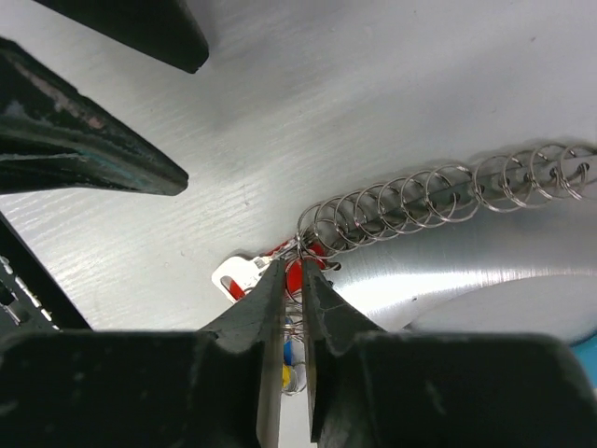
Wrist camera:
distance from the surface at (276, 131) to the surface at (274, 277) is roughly 2.4in
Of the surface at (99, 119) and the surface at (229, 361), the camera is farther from the surface at (99, 119).
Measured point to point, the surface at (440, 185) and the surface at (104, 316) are 7.0in apart.
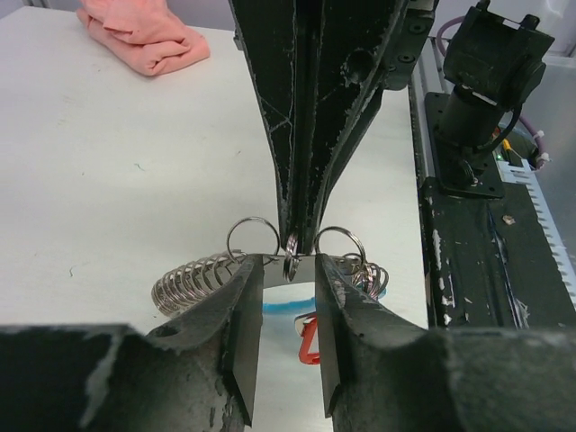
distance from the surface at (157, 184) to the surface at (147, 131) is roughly 3.7in
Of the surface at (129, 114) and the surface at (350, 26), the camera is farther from the surface at (129, 114).
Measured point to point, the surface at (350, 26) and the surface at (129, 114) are 17.0in apart.
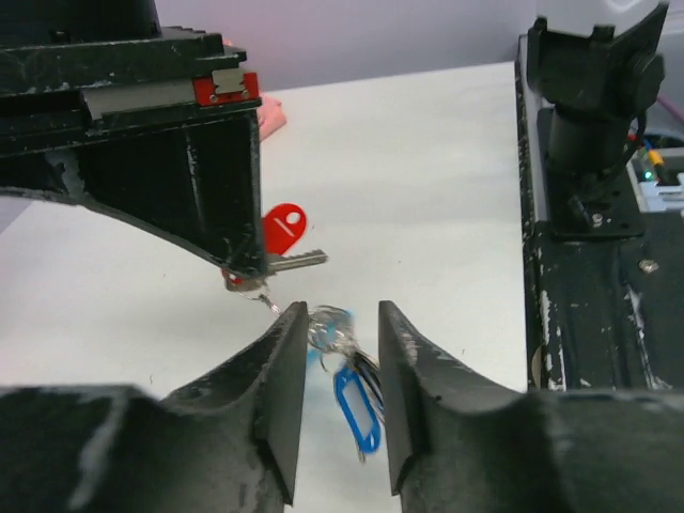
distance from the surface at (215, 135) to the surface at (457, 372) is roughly 4.5in
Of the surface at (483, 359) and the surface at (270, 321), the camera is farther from the surface at (270, 321).
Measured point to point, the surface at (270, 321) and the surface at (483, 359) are 7.2in apart.
